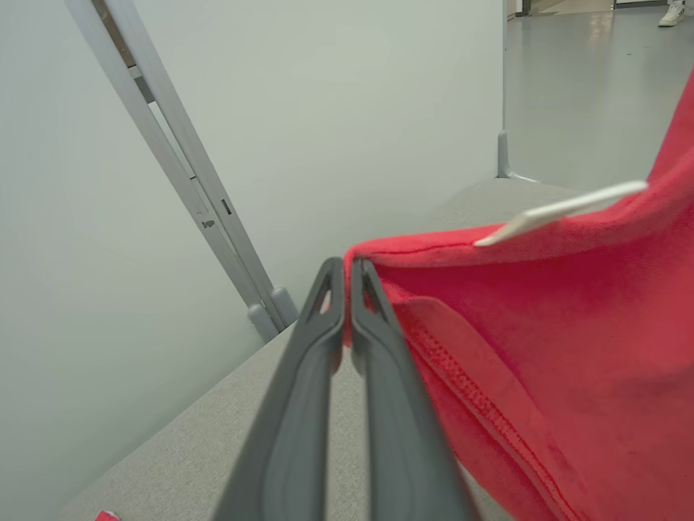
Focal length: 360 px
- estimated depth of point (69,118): 49.5 centimeters.
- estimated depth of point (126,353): 67.3 centimeters.
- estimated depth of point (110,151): 54.4 centimeters.
